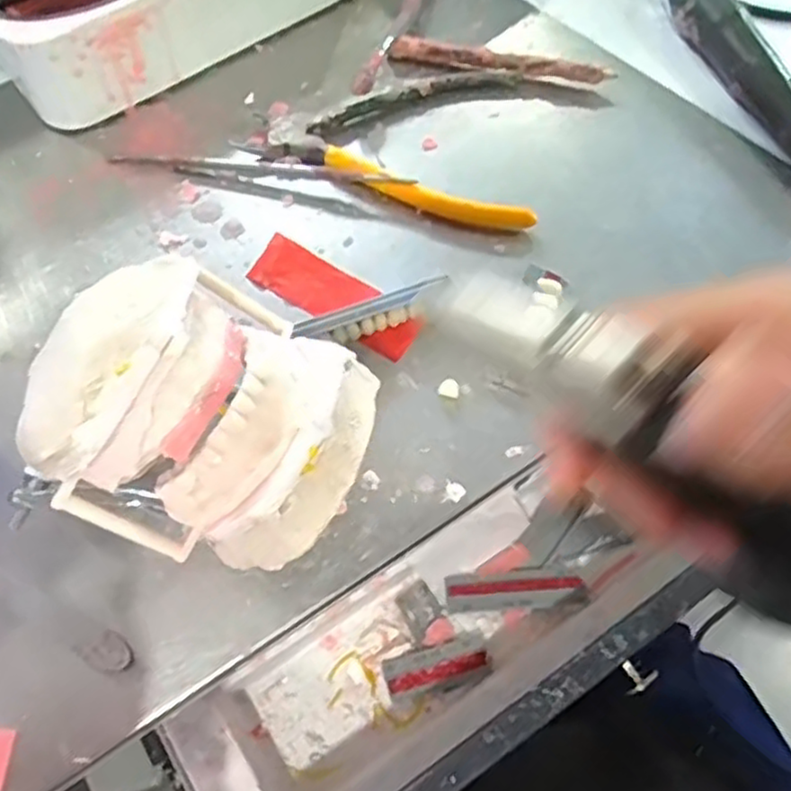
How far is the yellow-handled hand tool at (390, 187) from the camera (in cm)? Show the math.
Opposite edges: (276, 145), (530, 228)
Real size parallel to the image plane ~ 13.0 cm
Size in the image = sqrt((530 - 276)**2 + (228 - 145)**2) = 267 px
Focal length ~ 720 px
Depth = focal length * real size / size in the image = 720 * 13.0 / 267 = 35.1 cm
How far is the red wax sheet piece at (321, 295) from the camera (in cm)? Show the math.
Opposite edges: (260, 255), (412, 342)
Real size parallel to the image plane ~ 7.9 cm
Size in the image = sqrt((412 - 260)**2 + (342 - 255)**2) = 175 px
Depth = focal length * real size / size in the image = 720 * 7.9 / 175 = 32.5 cm
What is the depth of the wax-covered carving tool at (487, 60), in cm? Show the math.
Opposite edges: (391, 43), (610, 77)
Real size parallel to the image plane ~ 11.8 cm
Size in the image = sqrt((610 - 391)**2 + (77 - 43)**2) = 222 px
Depth = focal length * real size / size in the image = 720 * 11.8 / 222 = 38.3 cm
